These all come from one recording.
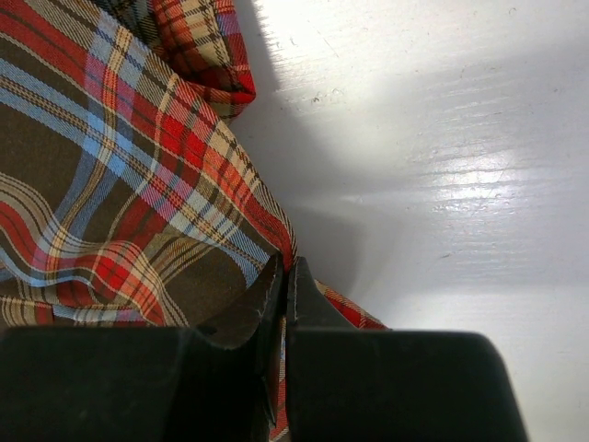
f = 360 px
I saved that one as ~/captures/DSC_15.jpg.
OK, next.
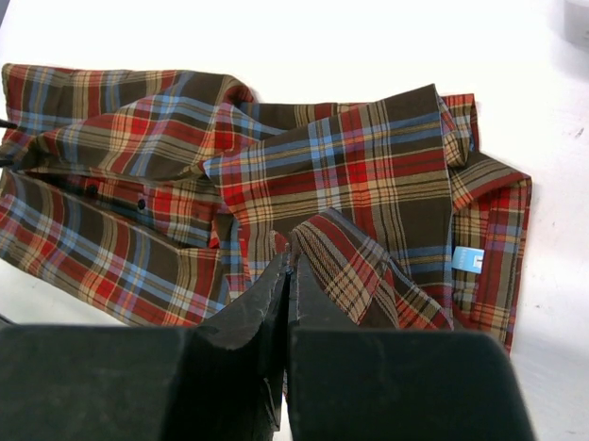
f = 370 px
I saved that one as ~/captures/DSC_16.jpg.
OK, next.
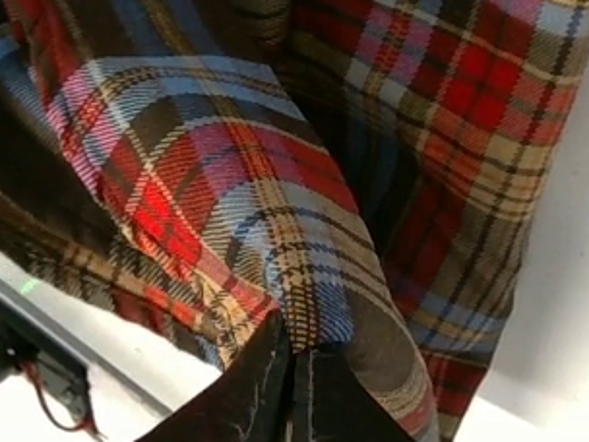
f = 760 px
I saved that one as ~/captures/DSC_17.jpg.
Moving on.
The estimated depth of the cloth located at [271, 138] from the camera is seventeen centimetres.
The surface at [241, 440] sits eight centimetres from the camera.
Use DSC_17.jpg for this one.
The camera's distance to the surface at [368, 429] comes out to nine centimetres.
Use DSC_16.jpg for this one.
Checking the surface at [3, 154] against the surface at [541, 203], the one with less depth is the surface at [541, 203].
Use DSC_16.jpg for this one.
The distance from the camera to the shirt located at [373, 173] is thirty-two centimetres.
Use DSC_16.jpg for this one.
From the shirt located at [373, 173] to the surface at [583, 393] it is twenty-four centimetres.
